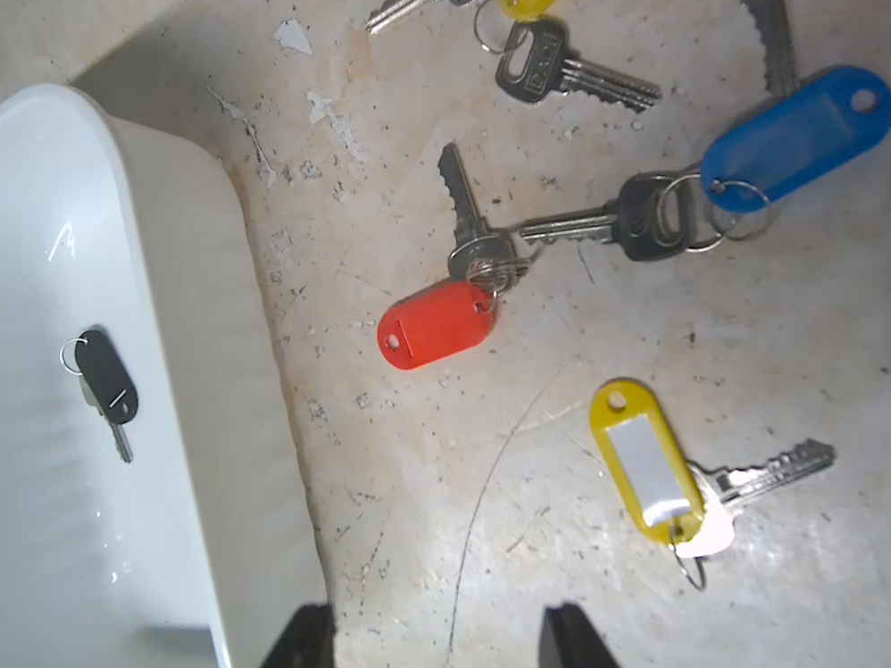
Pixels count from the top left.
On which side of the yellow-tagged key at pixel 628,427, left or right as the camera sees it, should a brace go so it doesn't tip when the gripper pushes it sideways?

right

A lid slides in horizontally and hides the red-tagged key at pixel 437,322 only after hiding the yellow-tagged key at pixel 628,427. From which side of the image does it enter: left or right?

right

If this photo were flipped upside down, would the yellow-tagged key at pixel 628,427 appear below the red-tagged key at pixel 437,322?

no

